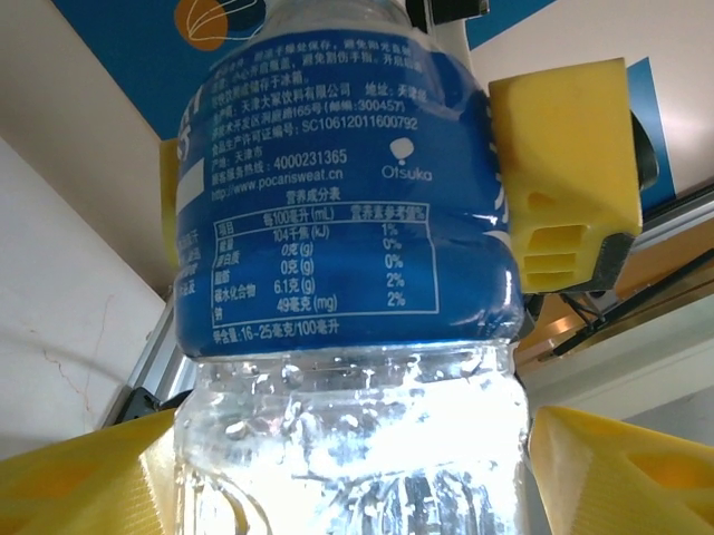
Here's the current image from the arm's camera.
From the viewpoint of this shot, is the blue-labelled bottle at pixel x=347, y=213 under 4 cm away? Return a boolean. false
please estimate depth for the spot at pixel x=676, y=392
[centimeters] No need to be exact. Looks like 219 cm.
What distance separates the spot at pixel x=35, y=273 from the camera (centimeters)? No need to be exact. Its depth is about 46 cm.
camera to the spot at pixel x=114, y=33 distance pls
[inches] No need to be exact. It's 20 in away.
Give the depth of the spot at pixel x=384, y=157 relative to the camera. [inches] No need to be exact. Around 2 in.
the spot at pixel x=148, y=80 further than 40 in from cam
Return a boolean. false
